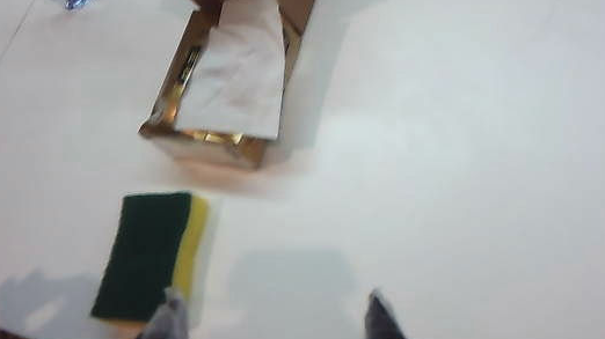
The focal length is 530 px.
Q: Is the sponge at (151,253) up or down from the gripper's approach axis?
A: Down
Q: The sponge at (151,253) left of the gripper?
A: Yes
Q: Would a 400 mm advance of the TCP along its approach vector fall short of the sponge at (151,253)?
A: No
